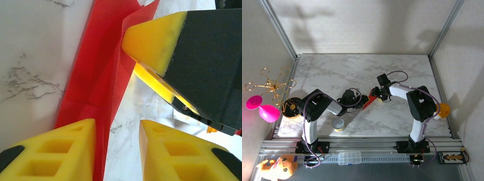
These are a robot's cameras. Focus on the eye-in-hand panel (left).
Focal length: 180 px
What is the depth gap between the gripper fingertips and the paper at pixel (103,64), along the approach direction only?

3.7 centimeters

